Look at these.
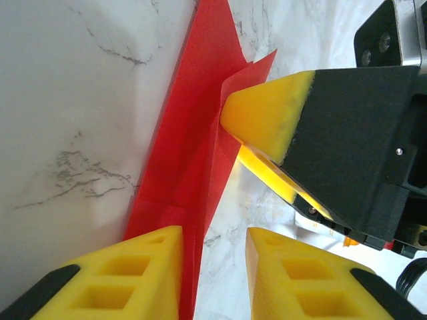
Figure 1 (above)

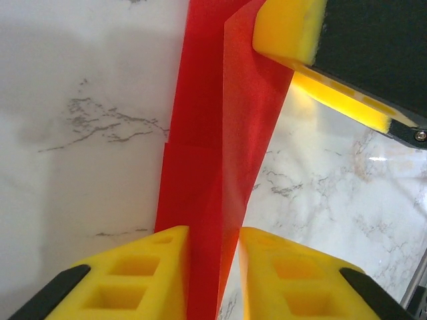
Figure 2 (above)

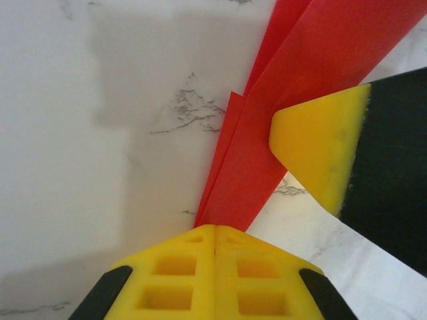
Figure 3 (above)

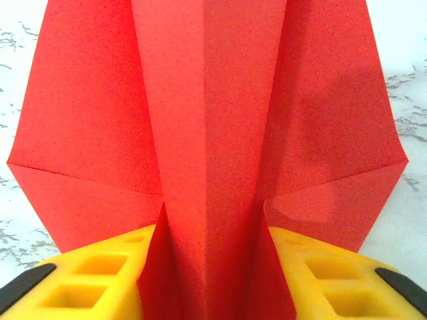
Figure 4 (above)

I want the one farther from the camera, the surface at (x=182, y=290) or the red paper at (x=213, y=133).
the surface at (x=182, y=290)
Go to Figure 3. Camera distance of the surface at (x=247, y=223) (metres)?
roughly 0.101 meters
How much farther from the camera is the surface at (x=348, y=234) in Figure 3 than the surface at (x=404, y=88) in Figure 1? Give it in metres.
0.057 meters
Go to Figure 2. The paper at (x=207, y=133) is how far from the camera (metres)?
roughly 0.096 meters
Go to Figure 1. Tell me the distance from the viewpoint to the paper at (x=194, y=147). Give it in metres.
roughly 0.118 meters
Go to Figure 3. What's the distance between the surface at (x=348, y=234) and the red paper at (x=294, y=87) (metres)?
roughly 0.092 meters
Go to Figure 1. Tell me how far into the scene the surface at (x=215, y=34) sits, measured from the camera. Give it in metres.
roughly 0.123 meters
